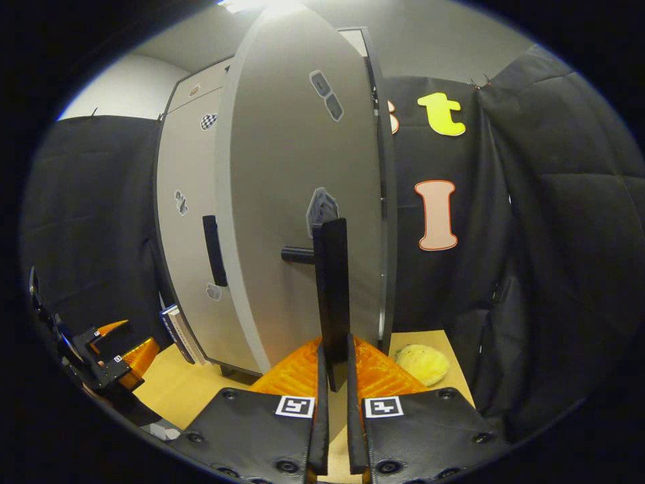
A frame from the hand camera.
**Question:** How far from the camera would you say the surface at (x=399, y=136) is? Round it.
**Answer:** 77 cm

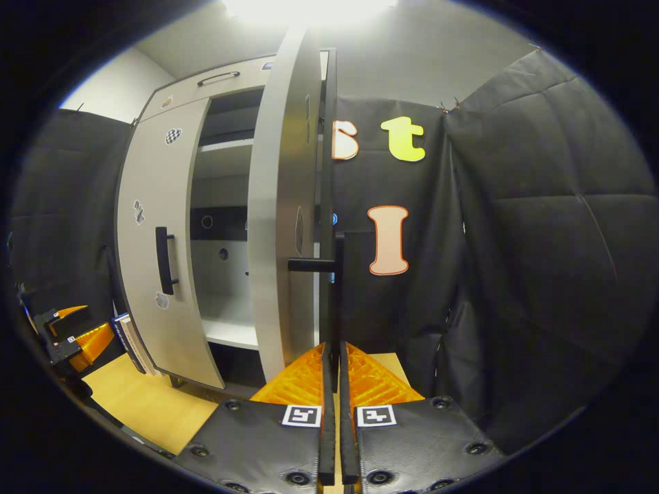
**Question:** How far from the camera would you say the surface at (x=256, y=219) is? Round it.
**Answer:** 10 cm

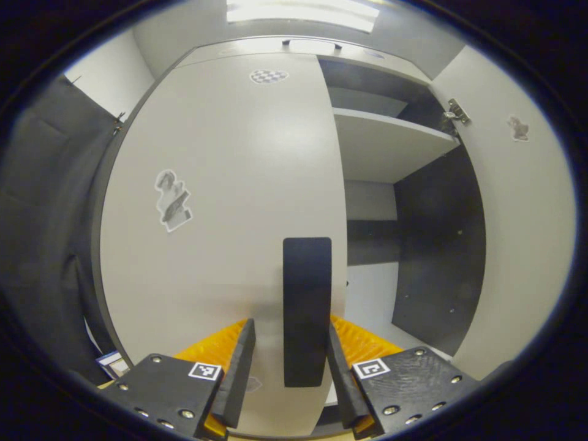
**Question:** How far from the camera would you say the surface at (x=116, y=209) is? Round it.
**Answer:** 14 cm

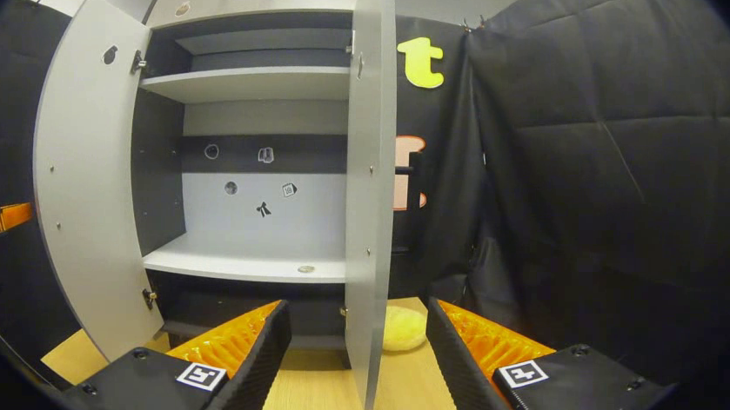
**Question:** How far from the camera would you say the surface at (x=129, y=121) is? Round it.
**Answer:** 39 cm

